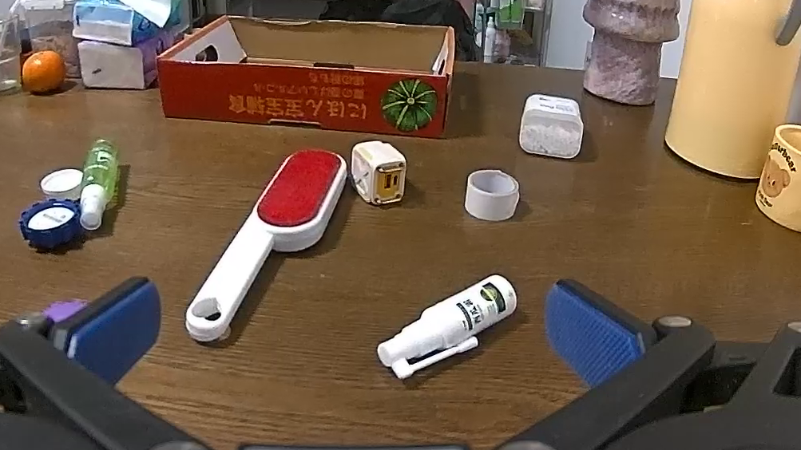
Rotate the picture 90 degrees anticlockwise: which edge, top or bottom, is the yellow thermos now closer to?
top
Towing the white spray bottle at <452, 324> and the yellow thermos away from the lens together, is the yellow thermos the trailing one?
no
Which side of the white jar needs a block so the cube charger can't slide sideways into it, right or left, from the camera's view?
left
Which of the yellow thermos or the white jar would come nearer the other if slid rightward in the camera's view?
the white jar
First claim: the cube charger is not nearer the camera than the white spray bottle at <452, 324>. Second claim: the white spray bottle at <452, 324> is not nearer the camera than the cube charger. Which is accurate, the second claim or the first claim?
the first claim
